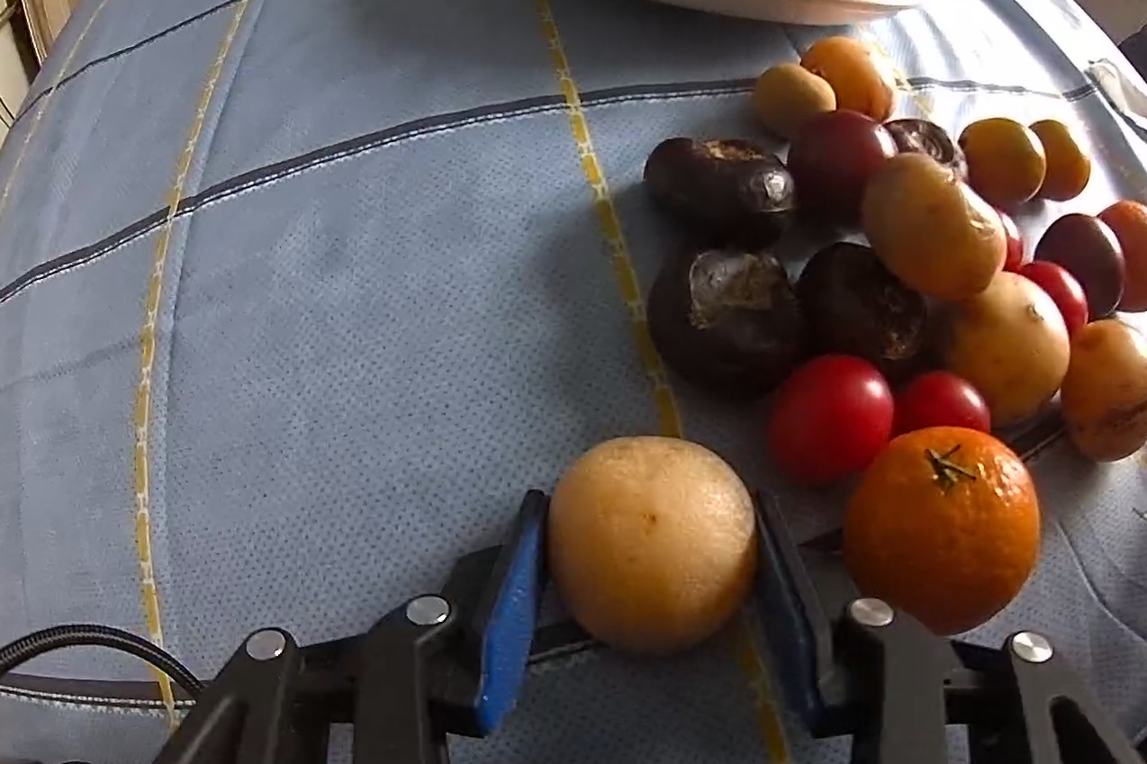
Operator: Which side of the tan round fruit at (653, 519), right or left as the camera sees it, would you poke so that it slides closer to the orange at (943, 516)?
Robot: Left
Operator: To slide the tan round fruit at (653, 519) away from the orange at (943, 516), which way should I push it, right or left, from the camera's view?
Robot: Left
